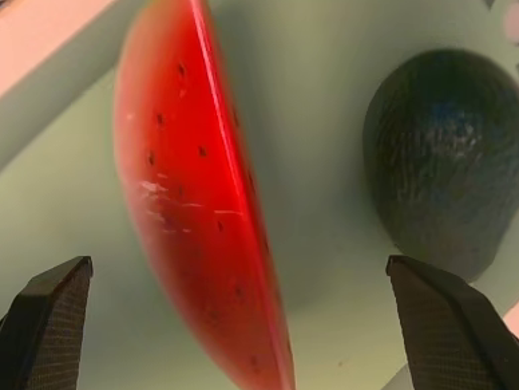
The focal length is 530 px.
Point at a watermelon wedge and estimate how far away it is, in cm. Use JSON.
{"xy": [183, 170], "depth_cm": 14.8}
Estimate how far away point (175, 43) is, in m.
0.136
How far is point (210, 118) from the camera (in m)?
0.139
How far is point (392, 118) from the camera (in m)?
0.189
